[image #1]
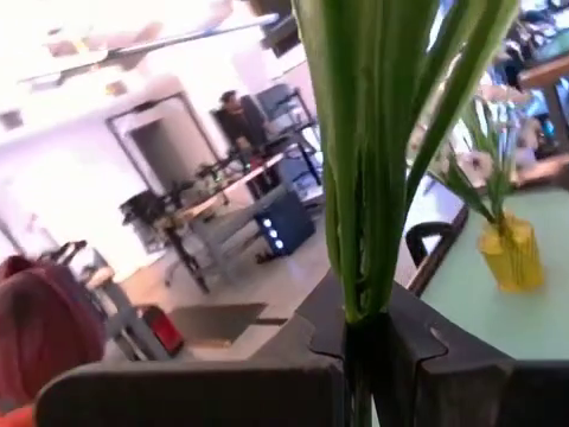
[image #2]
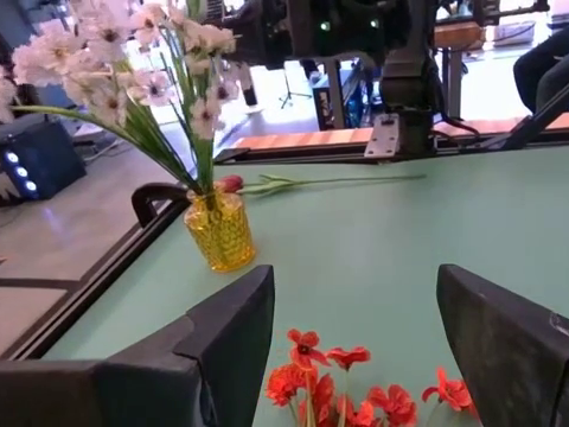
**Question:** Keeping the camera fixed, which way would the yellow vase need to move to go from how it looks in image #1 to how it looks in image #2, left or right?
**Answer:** Left

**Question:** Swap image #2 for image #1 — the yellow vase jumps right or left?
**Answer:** Right

